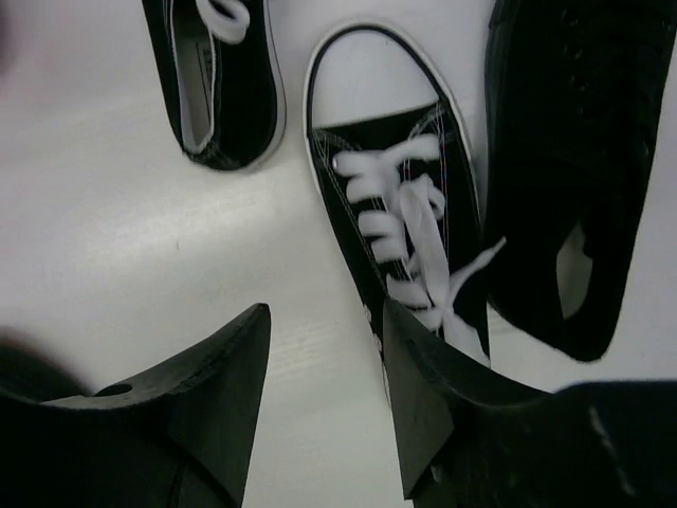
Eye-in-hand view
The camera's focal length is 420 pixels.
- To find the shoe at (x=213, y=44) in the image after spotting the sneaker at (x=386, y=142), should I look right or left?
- left
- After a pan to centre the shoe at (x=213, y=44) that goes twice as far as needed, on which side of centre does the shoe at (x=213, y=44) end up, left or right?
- right
